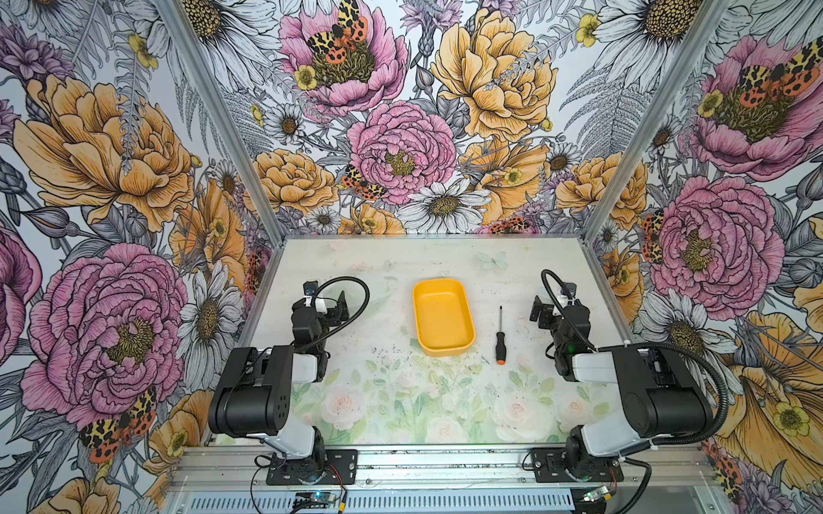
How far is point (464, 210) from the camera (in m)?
1.189
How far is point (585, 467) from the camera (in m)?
0.691
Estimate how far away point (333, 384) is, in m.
0.884
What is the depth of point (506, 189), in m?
1.119
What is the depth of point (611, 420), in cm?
57.8
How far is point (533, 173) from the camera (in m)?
1.075
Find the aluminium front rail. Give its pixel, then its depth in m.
(682, 464), 0.772 m
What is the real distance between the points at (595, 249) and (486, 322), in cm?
58.4
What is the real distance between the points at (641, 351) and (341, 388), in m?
0.698
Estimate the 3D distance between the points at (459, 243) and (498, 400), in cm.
58.4
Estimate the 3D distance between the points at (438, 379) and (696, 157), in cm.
85.5
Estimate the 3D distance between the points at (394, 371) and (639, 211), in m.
0.880
